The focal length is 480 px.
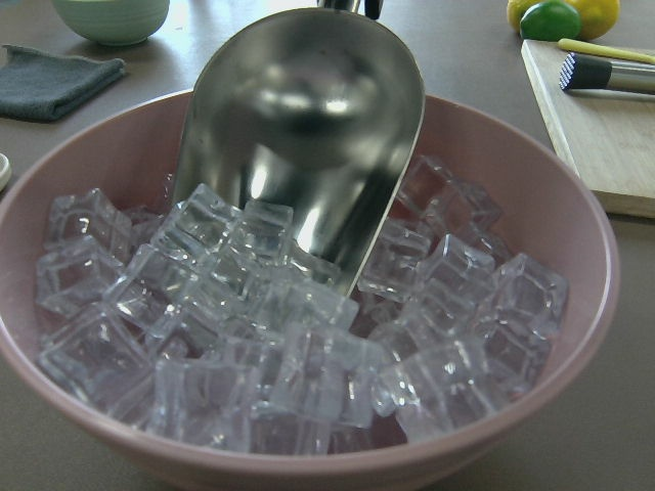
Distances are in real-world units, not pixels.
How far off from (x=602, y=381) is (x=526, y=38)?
0.481 meters

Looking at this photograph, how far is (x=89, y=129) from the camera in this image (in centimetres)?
19.7

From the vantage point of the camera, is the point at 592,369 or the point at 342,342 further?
the point at 592,369

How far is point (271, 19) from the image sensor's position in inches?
8.02

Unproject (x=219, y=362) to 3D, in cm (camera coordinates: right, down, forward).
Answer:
(-3.2, 3.3, 13.9)

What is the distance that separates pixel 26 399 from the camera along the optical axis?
0.685ft

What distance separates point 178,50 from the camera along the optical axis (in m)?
0.550

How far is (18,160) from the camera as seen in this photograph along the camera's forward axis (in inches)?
14.18

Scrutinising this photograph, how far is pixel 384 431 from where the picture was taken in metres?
0.136

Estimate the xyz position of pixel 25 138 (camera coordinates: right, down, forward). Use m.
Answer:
(-0.246, -0.089, 0.385)

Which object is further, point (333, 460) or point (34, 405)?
point (34, 405)

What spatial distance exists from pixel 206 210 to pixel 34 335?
68 mm

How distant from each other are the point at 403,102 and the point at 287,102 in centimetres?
4.8

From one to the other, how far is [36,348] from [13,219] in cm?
5.1

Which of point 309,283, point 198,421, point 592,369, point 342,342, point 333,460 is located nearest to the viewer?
point 333,460

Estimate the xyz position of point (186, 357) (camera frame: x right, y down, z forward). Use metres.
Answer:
(-0.044, 0.034, 0.150)

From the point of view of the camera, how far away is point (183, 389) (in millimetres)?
133

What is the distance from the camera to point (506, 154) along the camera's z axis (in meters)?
0.208

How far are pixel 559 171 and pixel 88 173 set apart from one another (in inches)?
7.49

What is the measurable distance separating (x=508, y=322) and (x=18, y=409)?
8.04 inches

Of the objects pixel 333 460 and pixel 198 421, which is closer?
pixel 333 460

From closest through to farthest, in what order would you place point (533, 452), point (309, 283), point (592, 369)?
point (309, 283), point (533, 452), point (592, 369)

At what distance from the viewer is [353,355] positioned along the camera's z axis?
0.148 meters
